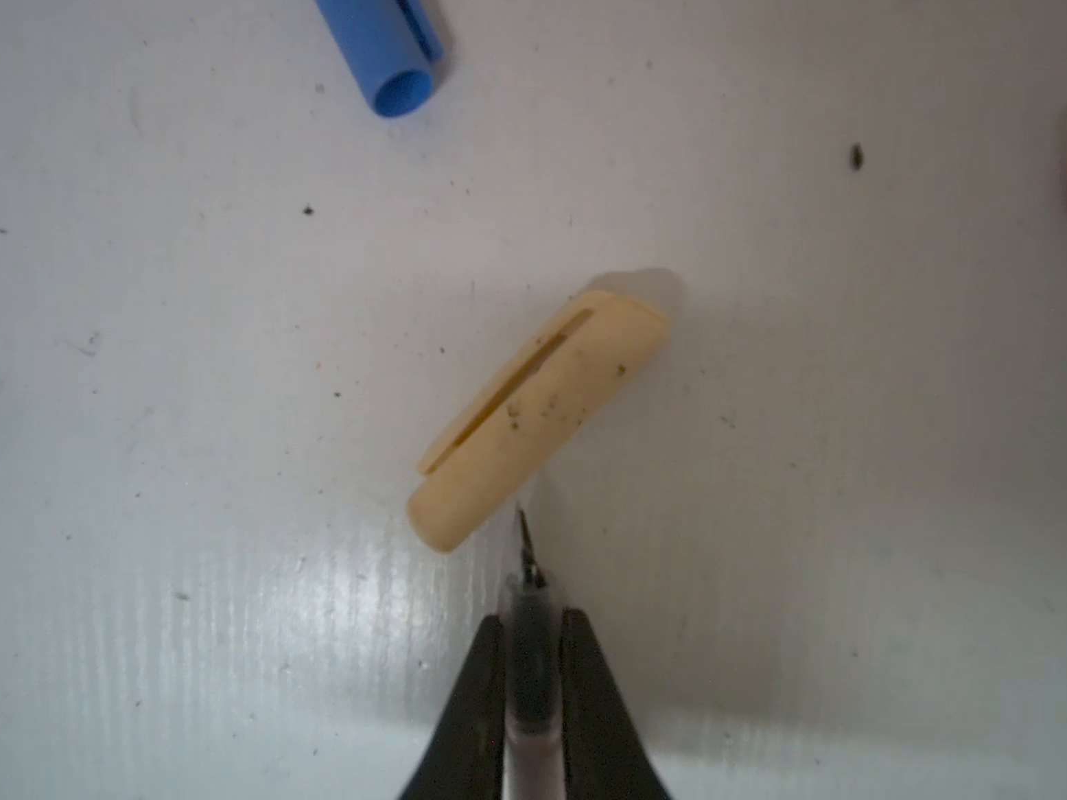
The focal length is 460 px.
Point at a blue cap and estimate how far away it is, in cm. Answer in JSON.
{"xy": [402, 46], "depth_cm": 7.9}
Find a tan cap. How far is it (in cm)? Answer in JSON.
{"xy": [536, 410], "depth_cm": 8.3}
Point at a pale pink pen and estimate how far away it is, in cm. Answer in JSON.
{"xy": [532, 695], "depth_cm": 9.3}
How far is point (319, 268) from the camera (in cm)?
9.2
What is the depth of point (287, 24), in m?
0.089
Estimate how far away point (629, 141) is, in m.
0.089
